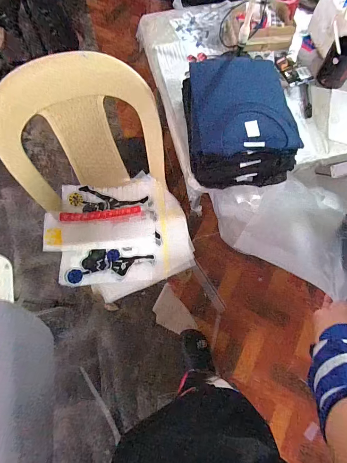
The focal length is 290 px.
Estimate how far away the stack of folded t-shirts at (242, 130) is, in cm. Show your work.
Edge pixels: (240, 55), (240, 185)
Actual span ≈ 31.1 cm
Apparent span = 185 − 55 = 130 px
Depth = focal length × actual span / apparent span = 290 × 31.1 / 130 = 69.4 cm
